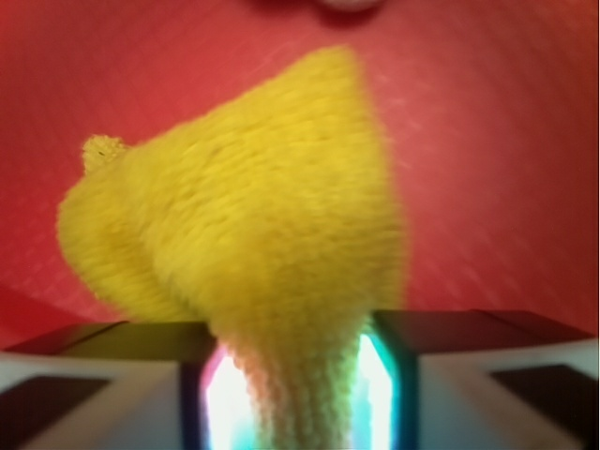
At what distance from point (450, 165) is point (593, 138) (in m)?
0.049

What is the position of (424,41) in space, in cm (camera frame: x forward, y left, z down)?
(9.2, -4.3, -5.8)

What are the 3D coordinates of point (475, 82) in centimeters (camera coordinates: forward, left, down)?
(9.1, -5.9, -4.5)

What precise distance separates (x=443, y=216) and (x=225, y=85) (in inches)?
3.19

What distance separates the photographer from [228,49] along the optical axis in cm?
10.0

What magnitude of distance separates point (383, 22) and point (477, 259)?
79 millimetres

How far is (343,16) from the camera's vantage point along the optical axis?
94 millimetres

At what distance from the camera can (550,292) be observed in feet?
0.301

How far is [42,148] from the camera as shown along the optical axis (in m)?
0.107

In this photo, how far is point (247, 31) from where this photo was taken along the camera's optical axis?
0.323ft

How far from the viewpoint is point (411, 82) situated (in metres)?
0.093

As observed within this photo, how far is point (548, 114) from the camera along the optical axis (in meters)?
0.089

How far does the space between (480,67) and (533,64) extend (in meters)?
0.018

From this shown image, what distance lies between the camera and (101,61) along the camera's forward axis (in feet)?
0.339

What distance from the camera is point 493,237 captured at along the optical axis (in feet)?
0.304

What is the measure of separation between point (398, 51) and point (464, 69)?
21mm

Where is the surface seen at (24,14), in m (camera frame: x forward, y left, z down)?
(0.105, 0.103, -0.085)

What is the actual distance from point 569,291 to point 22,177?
19.6 cm
